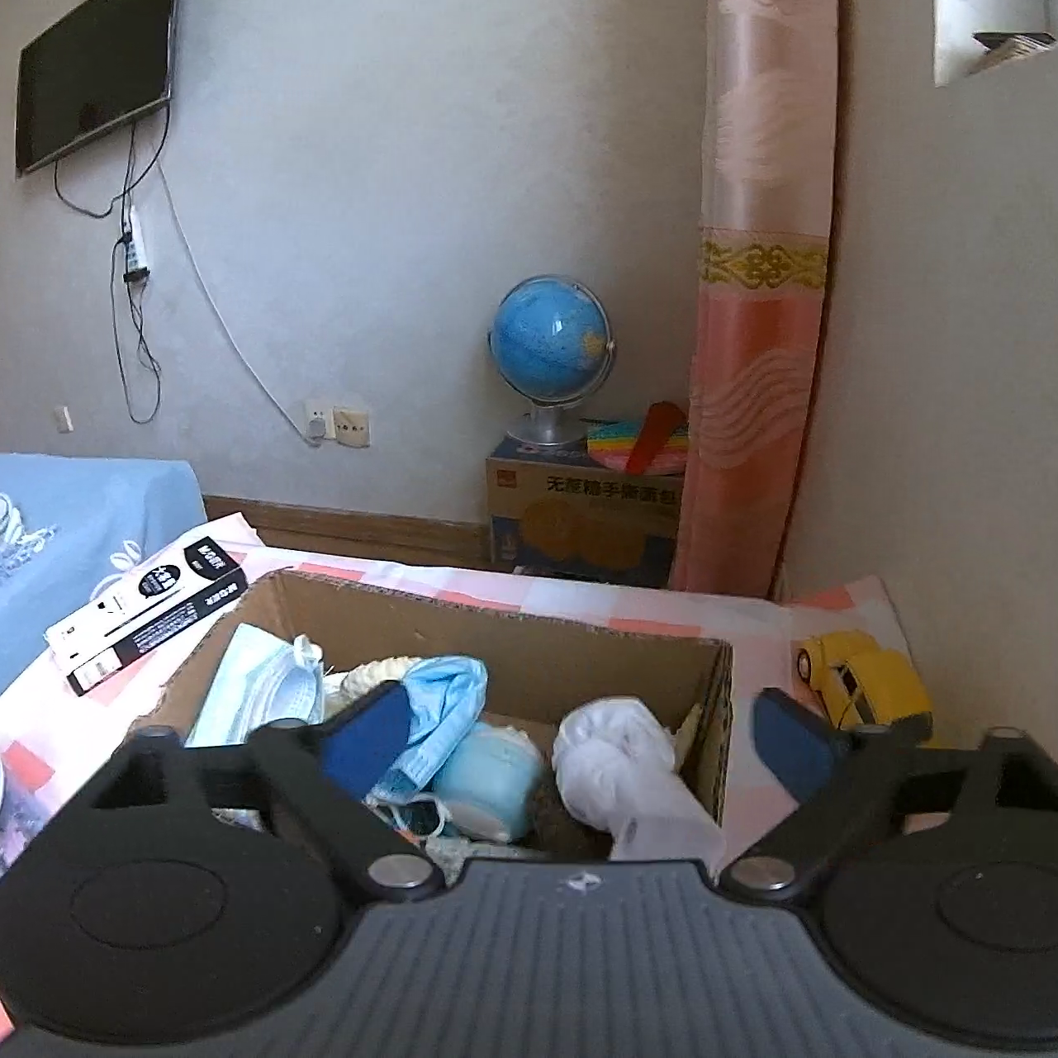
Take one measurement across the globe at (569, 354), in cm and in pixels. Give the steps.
Real span ≈ 18.9 cm
Endpoints: (500, 372), (613, 344)
Span in the image = √((613 - 500)² + (372 - 344)²) = 116 px
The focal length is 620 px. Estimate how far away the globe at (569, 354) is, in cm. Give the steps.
Depth = focal length · real span / span in the image = 620 · 18.9 / 116 = 101.0 cm
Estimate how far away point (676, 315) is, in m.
1.060
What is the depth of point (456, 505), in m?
1.347
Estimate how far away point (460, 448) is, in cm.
127.2
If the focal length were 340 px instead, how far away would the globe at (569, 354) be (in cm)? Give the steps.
Depth = focal length · real span / span in the image = 340 · 18.9 / 116 = 55.4 cm
